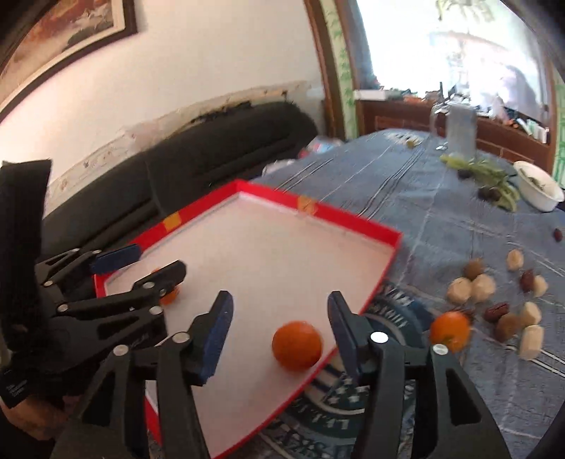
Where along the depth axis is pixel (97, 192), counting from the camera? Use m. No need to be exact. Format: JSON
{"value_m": 0.69}
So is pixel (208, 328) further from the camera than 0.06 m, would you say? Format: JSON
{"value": true}
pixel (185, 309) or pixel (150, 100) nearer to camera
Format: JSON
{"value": "pixel (185, 309)"}
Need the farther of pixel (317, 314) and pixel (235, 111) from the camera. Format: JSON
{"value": "pixel (235, 111)"}
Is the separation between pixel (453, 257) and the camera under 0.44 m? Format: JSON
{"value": true}
